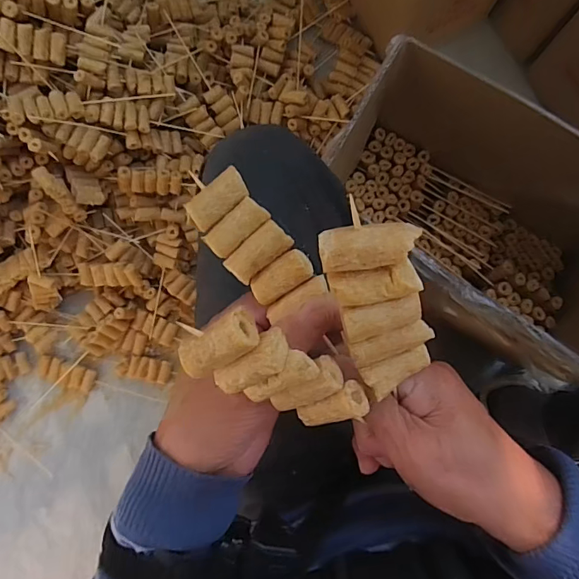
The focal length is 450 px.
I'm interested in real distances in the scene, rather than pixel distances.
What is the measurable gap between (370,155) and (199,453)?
0.533 meters

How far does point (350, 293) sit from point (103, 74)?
0.613 m

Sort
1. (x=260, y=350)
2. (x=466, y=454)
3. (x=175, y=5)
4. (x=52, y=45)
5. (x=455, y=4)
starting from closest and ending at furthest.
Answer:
(x=260, y=350) < (x=466, y=454) < (x=52, y=45) < (x=455, y=4) < (x=175, y=5)

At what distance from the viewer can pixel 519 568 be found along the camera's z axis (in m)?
0.249

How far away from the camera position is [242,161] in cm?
39.5

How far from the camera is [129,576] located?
0.825 ft

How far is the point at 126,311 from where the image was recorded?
0.743 m

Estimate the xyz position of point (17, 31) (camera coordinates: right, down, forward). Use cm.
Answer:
(-35.5, -33.8, 57.4)

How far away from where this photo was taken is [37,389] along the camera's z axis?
80.3cm

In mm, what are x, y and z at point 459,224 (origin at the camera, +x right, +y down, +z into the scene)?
(252, -97, 667)

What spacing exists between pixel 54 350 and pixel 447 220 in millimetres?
668

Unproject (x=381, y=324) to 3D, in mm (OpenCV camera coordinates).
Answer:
(41, 15, 204)

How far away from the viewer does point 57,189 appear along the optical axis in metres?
0.598

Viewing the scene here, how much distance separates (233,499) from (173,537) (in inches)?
1.74

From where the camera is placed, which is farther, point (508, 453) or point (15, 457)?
point (15, 457)

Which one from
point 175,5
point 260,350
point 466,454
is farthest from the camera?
point 175,5

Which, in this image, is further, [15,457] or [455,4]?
[15,457]

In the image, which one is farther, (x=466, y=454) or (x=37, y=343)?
(x=37, y=343)

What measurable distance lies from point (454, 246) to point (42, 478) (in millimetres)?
769

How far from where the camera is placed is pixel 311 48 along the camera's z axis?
2.570 feet

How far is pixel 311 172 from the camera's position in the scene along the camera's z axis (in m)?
0.400

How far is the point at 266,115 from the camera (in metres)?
0.747

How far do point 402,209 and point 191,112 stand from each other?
36.9 centimetres
